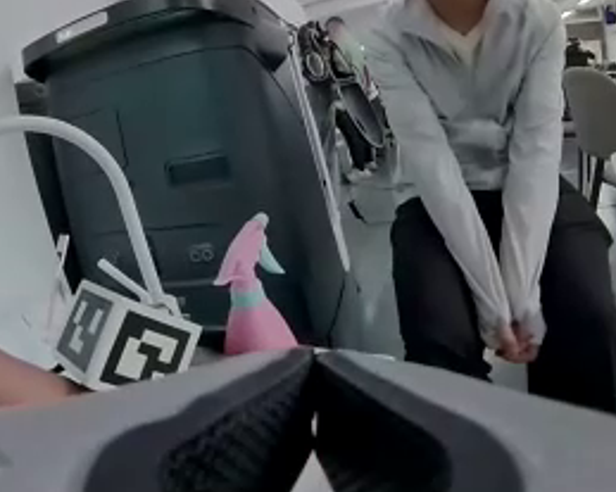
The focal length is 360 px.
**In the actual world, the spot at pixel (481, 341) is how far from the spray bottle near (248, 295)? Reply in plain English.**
Approximately 384 mm.

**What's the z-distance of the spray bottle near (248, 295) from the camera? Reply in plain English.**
Somewhere near 349 mm.

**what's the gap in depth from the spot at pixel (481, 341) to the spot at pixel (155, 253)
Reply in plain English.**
185 mm.

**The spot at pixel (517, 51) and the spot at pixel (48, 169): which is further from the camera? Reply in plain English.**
The spot at pixel (48, 169) is the farther one.

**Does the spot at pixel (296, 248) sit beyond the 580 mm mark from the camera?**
Yes

